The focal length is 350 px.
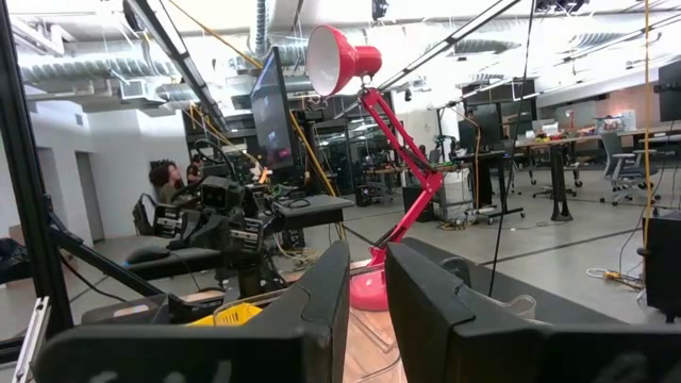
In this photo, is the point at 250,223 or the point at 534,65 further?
the point at 534,65

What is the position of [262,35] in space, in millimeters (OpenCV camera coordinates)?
(-866, -1830, 3962)

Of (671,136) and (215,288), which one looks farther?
(671,136)

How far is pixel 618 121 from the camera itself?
4808 millimetres

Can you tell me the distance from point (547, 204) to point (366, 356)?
5.225 metres

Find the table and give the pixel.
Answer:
[563,140]

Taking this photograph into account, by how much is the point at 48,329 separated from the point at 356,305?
56.8 centimetres

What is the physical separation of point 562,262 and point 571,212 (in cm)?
192.0

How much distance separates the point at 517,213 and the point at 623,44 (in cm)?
325.3

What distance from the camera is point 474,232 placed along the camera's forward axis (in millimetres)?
4139

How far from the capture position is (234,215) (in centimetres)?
60.2

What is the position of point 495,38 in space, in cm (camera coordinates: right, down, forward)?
(227.8, -224.5, 494.4)

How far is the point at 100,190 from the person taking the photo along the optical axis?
5256mm

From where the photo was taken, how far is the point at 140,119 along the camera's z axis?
530.4 centimetres

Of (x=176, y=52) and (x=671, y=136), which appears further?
(x=176, y=52)

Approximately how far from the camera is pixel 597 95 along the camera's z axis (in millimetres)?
5301

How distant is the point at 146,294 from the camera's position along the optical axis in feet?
2.240

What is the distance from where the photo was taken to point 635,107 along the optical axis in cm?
505.8
